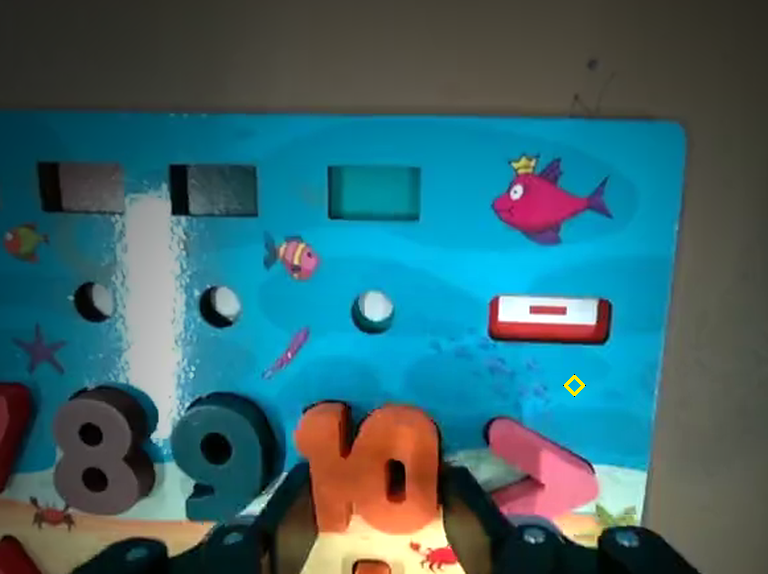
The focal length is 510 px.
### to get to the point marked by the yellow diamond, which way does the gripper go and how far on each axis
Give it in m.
right 0.053 meters; up 0.033 meters; back 0.007 meters

